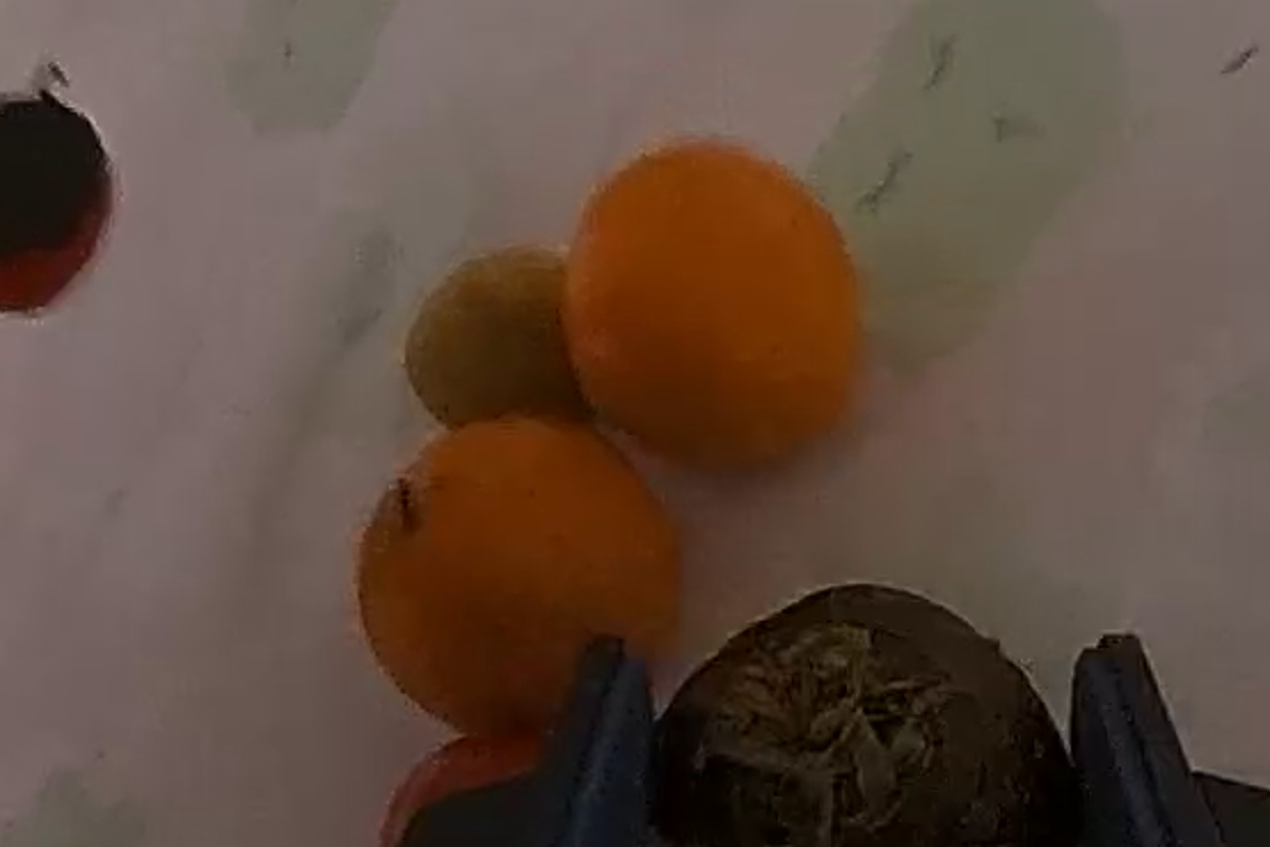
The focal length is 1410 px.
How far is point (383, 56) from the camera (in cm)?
26.0
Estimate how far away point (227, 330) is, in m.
0.233
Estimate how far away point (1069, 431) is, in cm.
16.7
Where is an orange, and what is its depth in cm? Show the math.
Position in the image: (705, 287)
Edge pixels: (712, 143), (712, 468)
Apparent size = 468 - 143 = 325 px
True size ≈ 4.0 cm
Depth = focal length × true size / apparent size = 1410 × 4.0 / 325 = 17.4 cm
